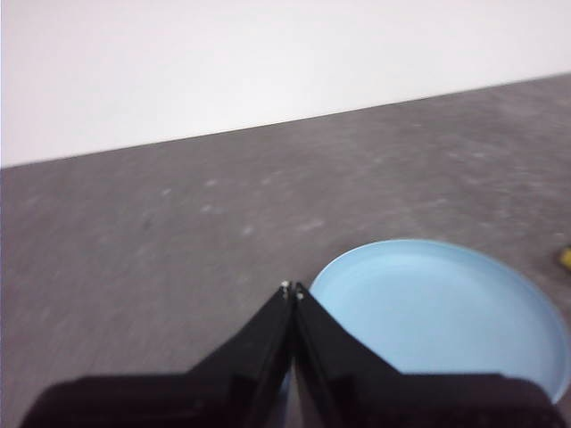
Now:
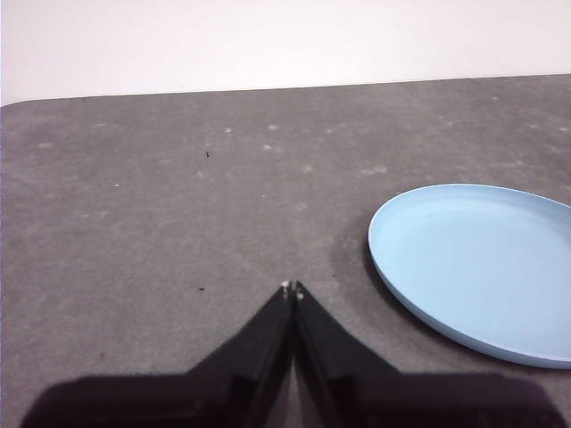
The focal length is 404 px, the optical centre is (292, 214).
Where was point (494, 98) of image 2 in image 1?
[416, 126]
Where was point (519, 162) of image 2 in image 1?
[441, 200]
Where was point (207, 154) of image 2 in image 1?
[146, 225]
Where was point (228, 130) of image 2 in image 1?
[166, 192]
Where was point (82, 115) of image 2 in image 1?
[12, 189]
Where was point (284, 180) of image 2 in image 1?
[225, 248]
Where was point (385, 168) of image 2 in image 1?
[321, 222]
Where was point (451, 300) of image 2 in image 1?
hidden
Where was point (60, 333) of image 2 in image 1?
out of view
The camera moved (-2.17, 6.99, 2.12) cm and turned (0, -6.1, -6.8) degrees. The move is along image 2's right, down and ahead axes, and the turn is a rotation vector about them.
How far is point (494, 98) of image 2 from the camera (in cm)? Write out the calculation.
Same point in image 1: (416, 126)
Lens distortion: small
Without the rotation = (416, 126) rotated by (0, 6.1, 6.8) degrees = (475, 141)
Shift in y = 141 - 98 = 43 px
Pixels from centre = 141 - 214 = -73 px
Depth = (focal length * move down - pixels from centre * move ahead) / shift = (404 * 6.99 - (-73) * 2.12) / 43 = (2823.96 - (-154.76)) / 43 = 2978.72 / 43 = 69.3 cm
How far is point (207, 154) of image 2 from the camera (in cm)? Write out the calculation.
Same point in image 1: (146, 225)
Lens distortion: small
Without the rotation = (146, 225) rotated by (0, 6.1, 6.8) degrees = (193, 210)
Shift in y = 210 - 154 = 56 px
Pixels from centre = 210 - 214 = -4 px
Depth = (focal length * move down - pixels from centre * move ahead) / shift = (404 * 6.99 - (-4) * 2.12) / 56 = (2823.96 - (-8.48)) / 56 = 2832.44 / 56 = 50.6 cm
